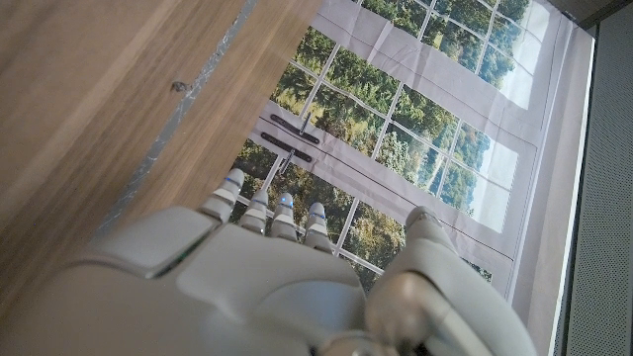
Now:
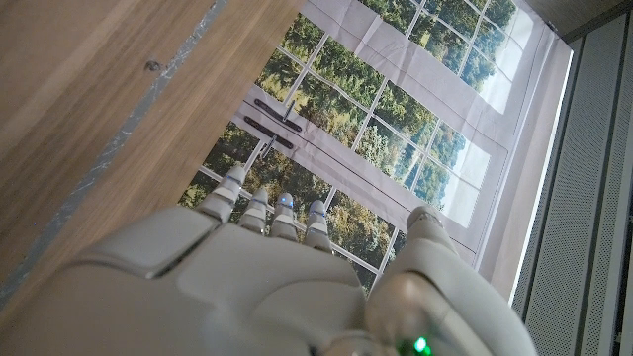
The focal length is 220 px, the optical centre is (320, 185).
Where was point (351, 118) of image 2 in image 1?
[369, 125]
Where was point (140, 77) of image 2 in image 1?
[166, 99]
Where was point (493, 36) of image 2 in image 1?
[508, 30]
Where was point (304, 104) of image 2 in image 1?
[320, 115]
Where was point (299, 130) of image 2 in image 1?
[316, 142]
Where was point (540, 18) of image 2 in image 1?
[556, 8]
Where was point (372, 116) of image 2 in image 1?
[390, 122]
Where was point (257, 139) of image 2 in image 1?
[275, 155]
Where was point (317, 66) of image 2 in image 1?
[331, 77]
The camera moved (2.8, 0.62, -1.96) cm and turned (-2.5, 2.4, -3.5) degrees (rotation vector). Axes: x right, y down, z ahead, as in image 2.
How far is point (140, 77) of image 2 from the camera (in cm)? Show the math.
In image 1: (166, 99)
Lens distortion: small, but non-square pixels can throw off triangulation
Depth ≈ 19.8 cm
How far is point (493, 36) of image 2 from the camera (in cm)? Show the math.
In image 1: (508, 30)
Lens distortion: small, but non-square pixels can throw off triangulation
Depth ≈ 73.2 cm
